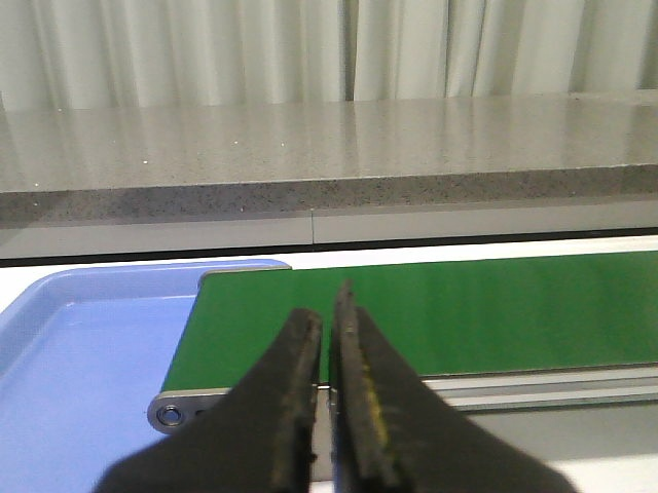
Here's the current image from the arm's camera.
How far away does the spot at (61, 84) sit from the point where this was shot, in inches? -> 44.2 in.
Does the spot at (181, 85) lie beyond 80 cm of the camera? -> Yes.
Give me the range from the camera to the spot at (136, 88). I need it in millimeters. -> 1124 mm.
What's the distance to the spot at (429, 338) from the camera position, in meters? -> 0.346 m.
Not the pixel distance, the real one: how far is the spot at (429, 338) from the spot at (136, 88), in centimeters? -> 99.7 cm.
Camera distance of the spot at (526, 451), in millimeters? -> 345 mm.
